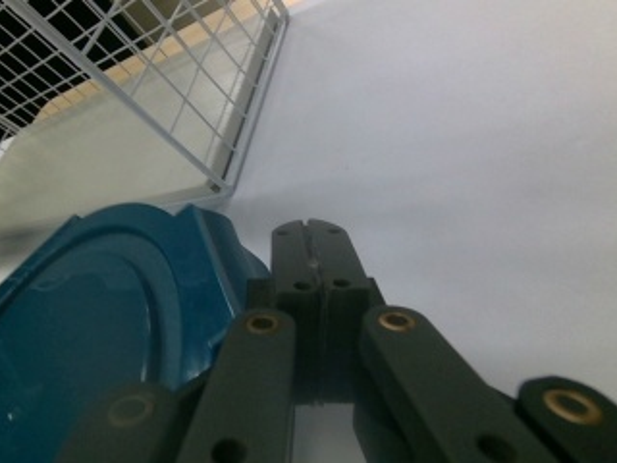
dist the point at (218, 72) to the dark blue lid at pixel (83, 338)	21.9 cm
dist the point at (375, 114) to the point at (450, 172)	5.5 cm
dist the point at (523, 139) to the point at (583, 27)	5.6 cm
dist the point at (101, 112) to the point at (180, 313)	33.4 cm
distance camera to the dark blue lid at pixel (83, 338)	11.2 cm
depth to the point at (180, 313)	9.0 cm
